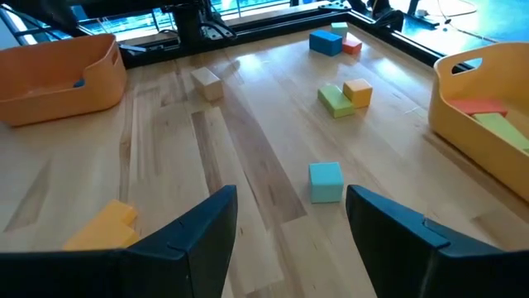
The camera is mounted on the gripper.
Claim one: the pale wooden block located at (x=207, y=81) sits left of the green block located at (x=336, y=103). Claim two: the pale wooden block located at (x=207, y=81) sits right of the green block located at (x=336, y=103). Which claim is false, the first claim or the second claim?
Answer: the second claim
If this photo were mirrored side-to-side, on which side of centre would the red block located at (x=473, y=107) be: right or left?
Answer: left
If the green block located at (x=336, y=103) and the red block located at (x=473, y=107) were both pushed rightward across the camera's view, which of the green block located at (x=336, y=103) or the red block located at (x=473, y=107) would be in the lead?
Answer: the red block
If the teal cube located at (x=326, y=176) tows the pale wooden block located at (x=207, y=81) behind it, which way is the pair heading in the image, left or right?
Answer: right
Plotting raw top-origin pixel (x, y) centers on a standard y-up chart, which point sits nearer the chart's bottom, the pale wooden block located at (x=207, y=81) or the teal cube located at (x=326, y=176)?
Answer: the pale wooden block
